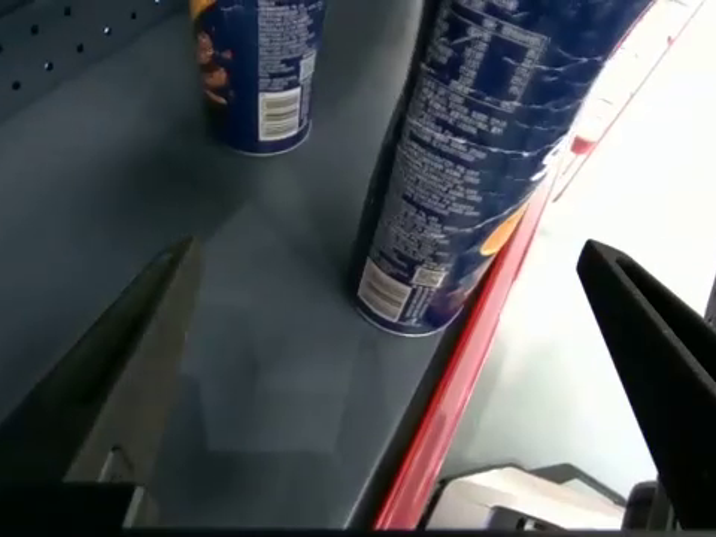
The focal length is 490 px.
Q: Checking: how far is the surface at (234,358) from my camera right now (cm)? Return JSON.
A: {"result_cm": 23}
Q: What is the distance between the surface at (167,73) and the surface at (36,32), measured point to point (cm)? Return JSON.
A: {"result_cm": 8}
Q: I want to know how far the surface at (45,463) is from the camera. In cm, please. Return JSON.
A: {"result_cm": 7}
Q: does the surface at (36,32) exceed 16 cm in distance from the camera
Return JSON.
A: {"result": true}
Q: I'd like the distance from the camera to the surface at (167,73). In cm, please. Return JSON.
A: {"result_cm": 33}
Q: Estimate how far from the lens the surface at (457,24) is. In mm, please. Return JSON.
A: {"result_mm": 133}
